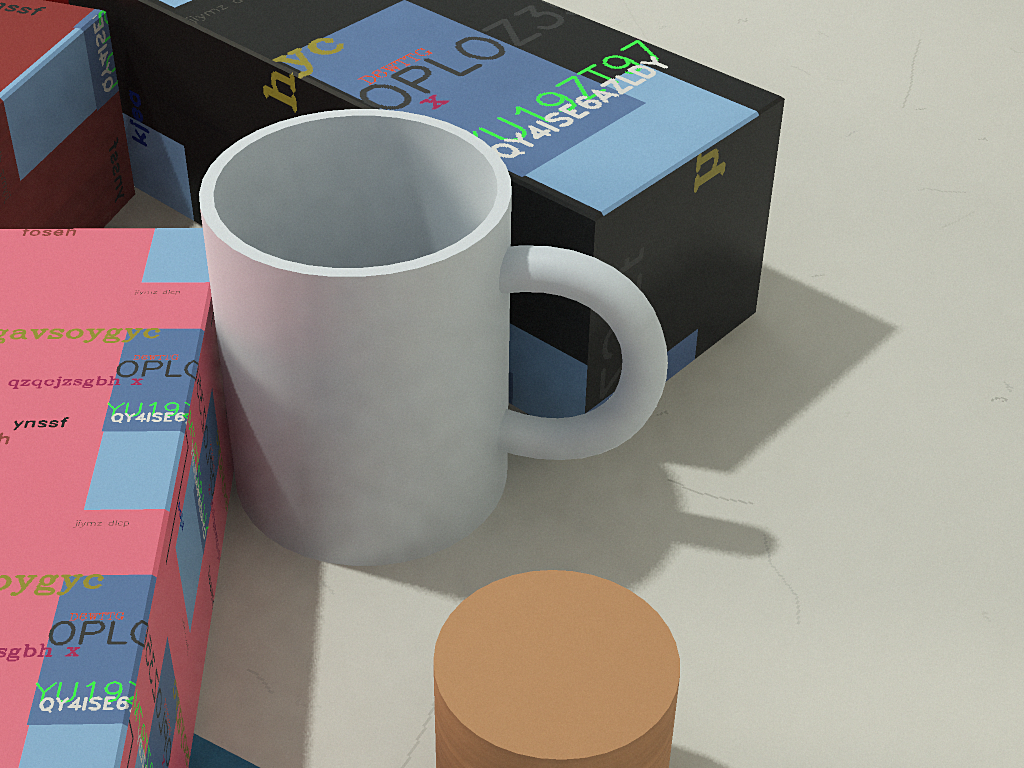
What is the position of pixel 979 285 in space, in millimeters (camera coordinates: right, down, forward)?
(133, -28, 457)

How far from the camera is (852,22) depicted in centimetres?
58.4

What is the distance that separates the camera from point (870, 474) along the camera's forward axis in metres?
0.395

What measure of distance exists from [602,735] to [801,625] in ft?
0.299

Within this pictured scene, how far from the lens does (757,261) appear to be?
431 millimetres

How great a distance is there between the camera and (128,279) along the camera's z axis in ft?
1.184

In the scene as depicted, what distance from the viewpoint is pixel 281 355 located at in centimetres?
33.3

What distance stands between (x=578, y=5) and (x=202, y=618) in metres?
0.327

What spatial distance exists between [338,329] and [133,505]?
54mm

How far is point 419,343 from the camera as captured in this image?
331mm

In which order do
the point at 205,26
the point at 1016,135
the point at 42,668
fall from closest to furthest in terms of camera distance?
the point at 42,668
the point at 205,26
the point at 1016,135

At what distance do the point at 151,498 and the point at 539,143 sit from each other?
0.438ft

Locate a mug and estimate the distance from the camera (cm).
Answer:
(394,350), 33.0 cm

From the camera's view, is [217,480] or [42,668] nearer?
[42,668]

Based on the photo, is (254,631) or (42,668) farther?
(254,631)

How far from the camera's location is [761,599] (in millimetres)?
362

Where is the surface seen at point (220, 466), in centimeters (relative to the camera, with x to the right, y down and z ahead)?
(-6.7, 1.9, 36.9)

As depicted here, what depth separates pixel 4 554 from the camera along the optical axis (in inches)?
11.56
